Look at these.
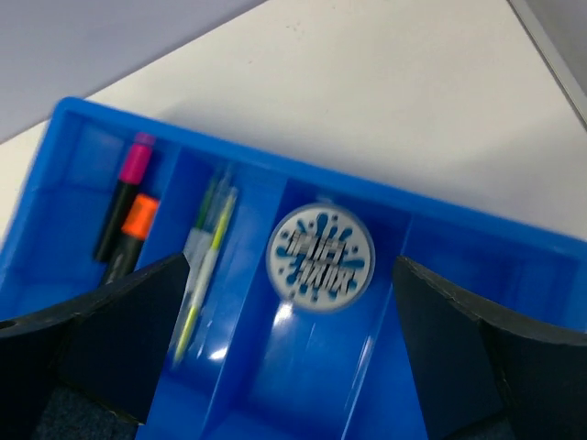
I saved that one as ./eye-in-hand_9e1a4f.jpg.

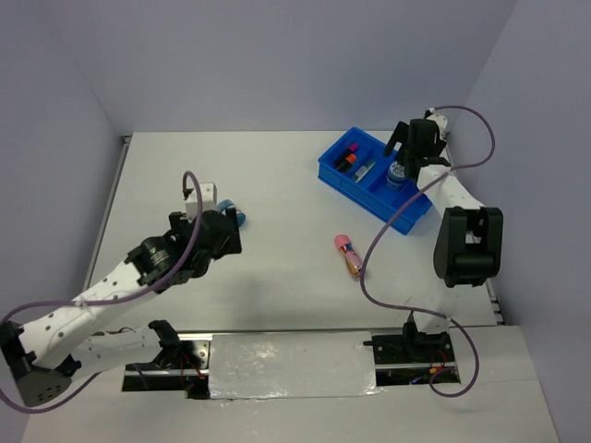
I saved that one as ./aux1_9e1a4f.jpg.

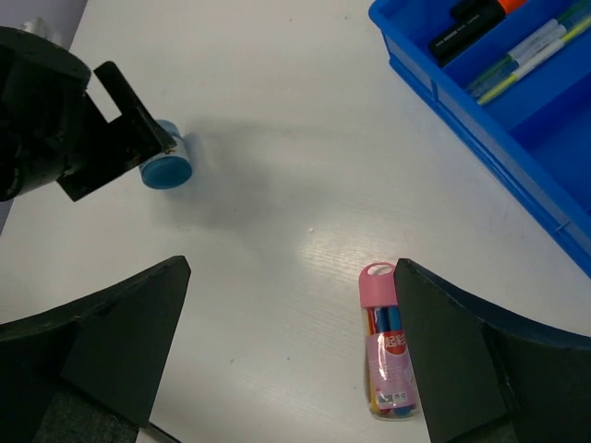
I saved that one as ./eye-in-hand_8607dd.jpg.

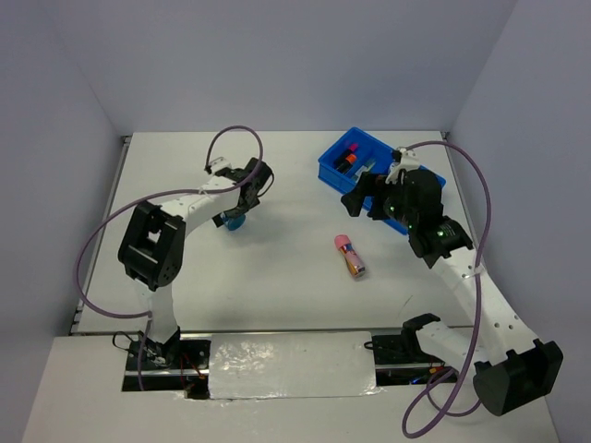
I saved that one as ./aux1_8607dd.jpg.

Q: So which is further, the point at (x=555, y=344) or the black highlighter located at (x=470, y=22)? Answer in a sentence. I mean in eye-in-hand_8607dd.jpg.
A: Comparing the black highlighter located at (x=470, y=22) and the point at (x=555, y=344), the more distant object is the black highlighter located at (x=470, y=22).
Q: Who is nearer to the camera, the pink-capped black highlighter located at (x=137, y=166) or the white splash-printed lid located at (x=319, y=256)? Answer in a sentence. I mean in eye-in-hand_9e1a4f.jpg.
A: From the camera's viewpoint, the closer of the pink-capped black highlighter located at (x=137, y=166) and the white splash-printed lid located at (x=319, y=256) is the white splash-printed lid.
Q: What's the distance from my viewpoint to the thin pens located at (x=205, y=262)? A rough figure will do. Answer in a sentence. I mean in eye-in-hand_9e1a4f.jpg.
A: In camera coordinates, the thin pens located at (x=205, y=262) has a depth of 29 centimeters.
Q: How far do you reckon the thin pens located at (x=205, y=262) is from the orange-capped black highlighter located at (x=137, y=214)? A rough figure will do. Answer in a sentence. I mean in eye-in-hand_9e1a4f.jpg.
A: The orange-capped black highlighter located at (x=137, y=214) lies at a distance from the thin pens located at (x=205, y=262) of about 7 centimeters.
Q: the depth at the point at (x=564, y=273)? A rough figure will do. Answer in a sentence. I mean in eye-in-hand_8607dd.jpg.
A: Relative to the camera, the point at (x=564, y=273) sits at a depth of 30 centimeters.
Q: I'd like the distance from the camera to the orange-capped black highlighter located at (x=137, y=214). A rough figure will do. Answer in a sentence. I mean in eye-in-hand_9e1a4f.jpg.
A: The orange-capped black highlighter located at (x=137, y=214) is at a depth of 30 centimeters.
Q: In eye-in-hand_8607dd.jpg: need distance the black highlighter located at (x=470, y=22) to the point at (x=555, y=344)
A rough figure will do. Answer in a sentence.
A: From the black highlighter located at (x=470, y=22) to the point at (x=555, y=344) it is 40 centimeters.
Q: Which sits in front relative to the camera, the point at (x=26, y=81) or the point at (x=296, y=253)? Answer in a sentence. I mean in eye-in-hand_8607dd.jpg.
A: Of the point at (x=296, y=253) and the point at (x=26, y=81), the one nearer the lens is the point at (x=26, y=81).
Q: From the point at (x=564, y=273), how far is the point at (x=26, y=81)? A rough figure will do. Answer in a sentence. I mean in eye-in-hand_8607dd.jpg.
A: In the real scene, the point at (x=564, y=273) and the point at (x=26, y=81) are separated by 43 centimeters, point to point.
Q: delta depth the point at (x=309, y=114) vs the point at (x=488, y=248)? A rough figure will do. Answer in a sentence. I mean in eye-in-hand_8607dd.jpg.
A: The point at (x=309, y=114) sits deeper in the scene than the point at (x=488, y=248), by 11 centimeters.
